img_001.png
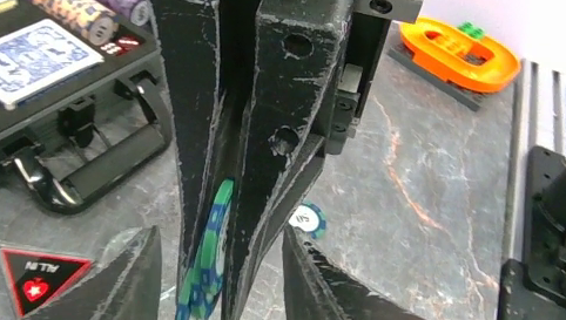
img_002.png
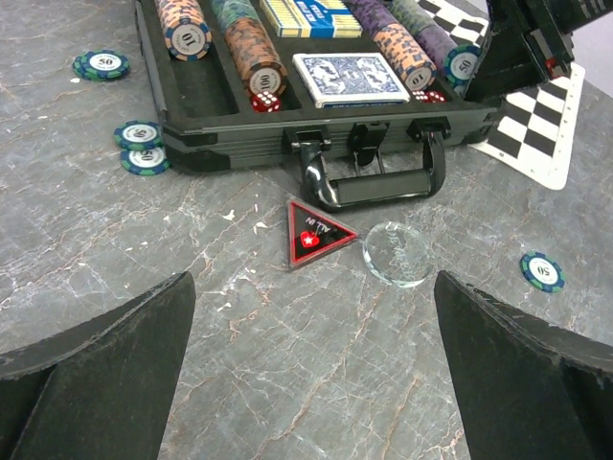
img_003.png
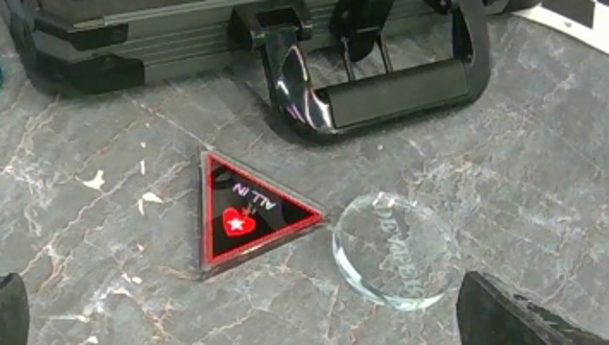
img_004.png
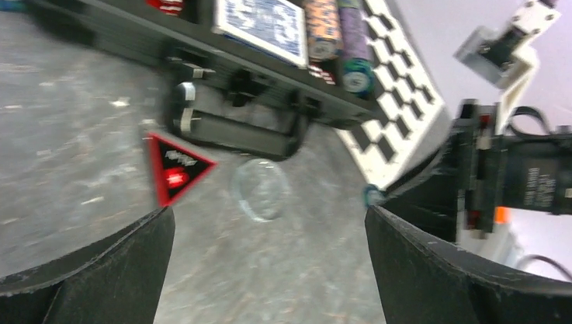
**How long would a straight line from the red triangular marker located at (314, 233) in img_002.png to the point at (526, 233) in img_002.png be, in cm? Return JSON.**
{"estimate_cm": 20.6}

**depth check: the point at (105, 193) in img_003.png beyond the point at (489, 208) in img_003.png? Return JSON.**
{"estimate": false}

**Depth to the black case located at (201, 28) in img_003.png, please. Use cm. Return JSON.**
{"estimate_cm": 33.8}

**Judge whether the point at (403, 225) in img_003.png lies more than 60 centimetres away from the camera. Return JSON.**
{"estimate": false}

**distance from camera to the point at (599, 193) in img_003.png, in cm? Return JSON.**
{"estimate_cm": 40.4}

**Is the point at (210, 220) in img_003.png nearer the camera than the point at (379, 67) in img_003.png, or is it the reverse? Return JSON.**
{"estimate": "point at (210, 220) in img_003.png"}

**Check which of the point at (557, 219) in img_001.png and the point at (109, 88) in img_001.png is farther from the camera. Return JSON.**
{"estimate": "point at (557, 219) in img_001.png"}

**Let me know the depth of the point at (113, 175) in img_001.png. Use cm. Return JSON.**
{"estimate_cm": 37.4}

